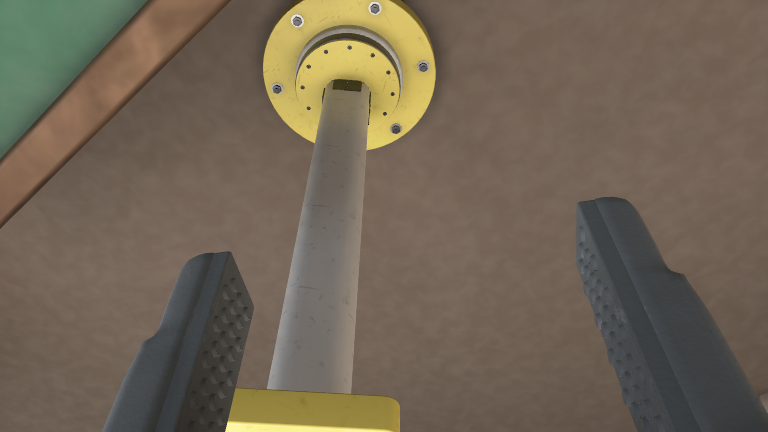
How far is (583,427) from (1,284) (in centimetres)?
183.2

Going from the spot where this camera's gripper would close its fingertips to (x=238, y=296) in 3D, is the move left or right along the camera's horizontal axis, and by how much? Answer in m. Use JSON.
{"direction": "left", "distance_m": 0.034}

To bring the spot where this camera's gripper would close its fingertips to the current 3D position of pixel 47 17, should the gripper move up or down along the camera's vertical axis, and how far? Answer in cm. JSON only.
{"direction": "up", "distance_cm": 14.3}

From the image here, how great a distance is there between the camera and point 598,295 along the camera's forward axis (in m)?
0.113

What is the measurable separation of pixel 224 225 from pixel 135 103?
37.2 cm

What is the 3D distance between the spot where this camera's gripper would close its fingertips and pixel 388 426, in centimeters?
32.6

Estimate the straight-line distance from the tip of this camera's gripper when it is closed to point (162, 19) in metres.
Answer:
0.339

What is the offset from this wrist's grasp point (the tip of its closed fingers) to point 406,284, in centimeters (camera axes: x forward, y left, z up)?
(159.2, -5.7, -17.9)

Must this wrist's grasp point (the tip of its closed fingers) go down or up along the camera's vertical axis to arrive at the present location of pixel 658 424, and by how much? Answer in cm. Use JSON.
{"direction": "down", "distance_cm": 1.9}

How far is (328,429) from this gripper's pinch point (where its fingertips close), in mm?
325

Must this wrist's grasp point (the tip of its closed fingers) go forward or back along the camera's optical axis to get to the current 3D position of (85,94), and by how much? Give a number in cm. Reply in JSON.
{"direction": "forward", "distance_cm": 30.6}

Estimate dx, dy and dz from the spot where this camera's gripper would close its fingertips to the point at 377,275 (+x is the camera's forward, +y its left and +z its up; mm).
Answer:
(1573, 22, -153)

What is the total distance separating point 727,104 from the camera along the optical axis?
4.564 feet

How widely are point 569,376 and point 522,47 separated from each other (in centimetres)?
109.2

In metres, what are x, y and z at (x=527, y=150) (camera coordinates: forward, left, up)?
(1.466, -0.334, 0.153)

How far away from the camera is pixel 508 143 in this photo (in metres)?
1.456

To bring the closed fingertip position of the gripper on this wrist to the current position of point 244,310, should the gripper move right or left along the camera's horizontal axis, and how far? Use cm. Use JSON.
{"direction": "left", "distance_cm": 3.3}

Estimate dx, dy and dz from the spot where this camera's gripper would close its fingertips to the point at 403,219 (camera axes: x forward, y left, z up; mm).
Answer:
(1460, -45, 0)

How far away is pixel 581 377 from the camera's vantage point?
194.7cm

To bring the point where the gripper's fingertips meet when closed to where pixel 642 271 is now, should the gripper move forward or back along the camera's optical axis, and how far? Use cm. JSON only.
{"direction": "back", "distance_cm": 2.8}
